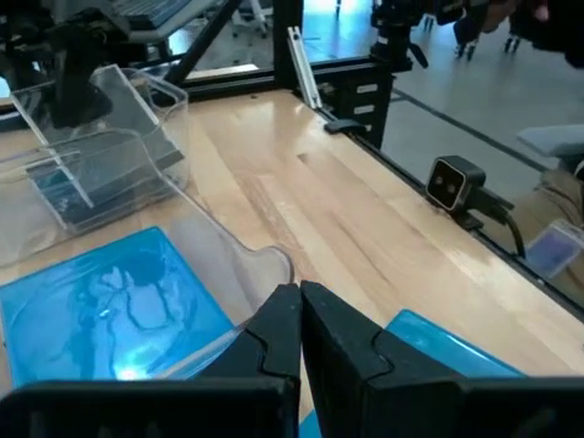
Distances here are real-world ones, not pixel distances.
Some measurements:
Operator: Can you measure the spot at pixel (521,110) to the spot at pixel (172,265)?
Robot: Around 310.5 cm.
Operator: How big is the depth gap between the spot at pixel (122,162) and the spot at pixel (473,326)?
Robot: 9.2 cm, approximately.
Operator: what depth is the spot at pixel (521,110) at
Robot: 281.8 cm from the camera.
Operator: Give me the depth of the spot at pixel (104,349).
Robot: Close to 23.9 cm.
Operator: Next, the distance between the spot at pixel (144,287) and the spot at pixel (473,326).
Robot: Just about 25.0 cm.
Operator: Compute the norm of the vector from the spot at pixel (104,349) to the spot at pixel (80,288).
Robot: approx 6.4 cm
